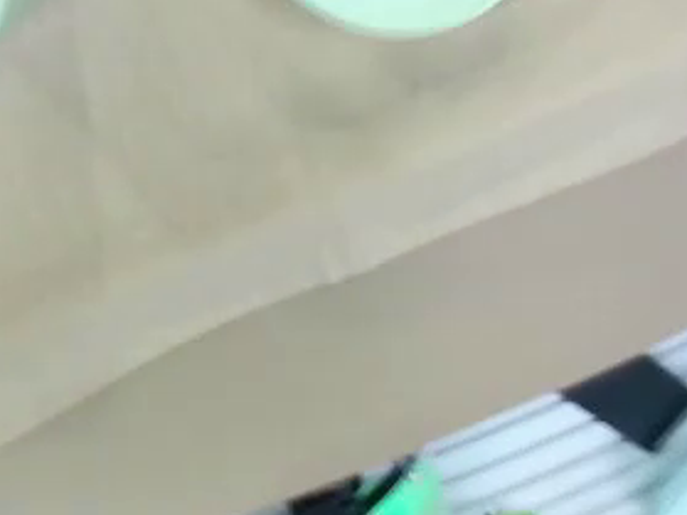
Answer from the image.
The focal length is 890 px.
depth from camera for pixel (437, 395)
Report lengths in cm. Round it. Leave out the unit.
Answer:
45
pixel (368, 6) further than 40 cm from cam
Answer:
No
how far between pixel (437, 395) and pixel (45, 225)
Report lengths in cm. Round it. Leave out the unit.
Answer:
21
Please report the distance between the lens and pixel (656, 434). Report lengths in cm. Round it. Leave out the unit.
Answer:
66
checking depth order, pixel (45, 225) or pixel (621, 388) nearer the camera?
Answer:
pixel (45, 225)
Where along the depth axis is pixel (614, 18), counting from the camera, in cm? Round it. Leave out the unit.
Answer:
36
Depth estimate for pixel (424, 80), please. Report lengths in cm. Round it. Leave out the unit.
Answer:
37
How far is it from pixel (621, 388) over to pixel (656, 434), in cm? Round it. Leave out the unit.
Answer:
6
